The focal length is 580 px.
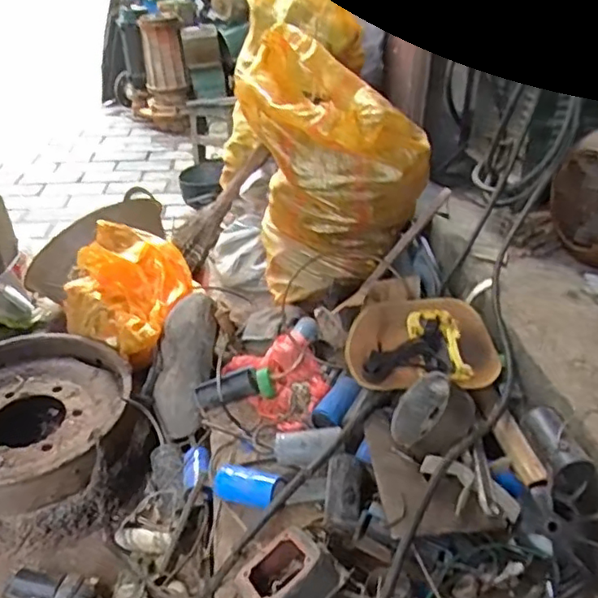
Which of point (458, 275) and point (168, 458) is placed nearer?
point (168, 458)

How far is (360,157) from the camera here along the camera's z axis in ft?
3.612

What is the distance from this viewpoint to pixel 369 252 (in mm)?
1257

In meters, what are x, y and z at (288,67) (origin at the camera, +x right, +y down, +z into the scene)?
(-0.020, -0.446, 1.114)

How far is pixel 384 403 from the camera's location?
0.999 metres

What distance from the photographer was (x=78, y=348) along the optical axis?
125.9cm

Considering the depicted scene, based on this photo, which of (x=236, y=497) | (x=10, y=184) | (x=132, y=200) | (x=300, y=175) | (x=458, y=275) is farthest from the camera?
(x=10, y=184)

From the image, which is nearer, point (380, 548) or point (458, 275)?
point (380, 548)

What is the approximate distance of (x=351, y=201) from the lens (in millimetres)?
1120

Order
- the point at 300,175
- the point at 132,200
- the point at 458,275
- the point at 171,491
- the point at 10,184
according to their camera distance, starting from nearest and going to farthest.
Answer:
the point at 171,491, the point at 300,175, the point at 458,275, the point at 132,200, the point at 10,184

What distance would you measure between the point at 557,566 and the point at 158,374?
789 millimetres

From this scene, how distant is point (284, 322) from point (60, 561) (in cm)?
58.5

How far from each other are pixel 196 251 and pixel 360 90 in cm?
74.6

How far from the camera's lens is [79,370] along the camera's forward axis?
121.6 cm

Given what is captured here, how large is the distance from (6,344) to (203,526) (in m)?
0.619

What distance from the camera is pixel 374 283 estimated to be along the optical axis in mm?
1157

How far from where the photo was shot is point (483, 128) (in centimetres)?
146.7

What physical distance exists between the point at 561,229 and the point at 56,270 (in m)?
1.157

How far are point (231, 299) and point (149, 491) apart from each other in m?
0.520

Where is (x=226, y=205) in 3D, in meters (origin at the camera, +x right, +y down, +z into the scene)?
(-0.201, -0.259, 1.601)

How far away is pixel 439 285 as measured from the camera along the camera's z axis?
116.8 centimetres

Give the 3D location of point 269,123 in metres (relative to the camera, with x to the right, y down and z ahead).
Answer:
(-0.059, -0.347, 1.148)

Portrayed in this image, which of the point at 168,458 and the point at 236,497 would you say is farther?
the point at 168,458
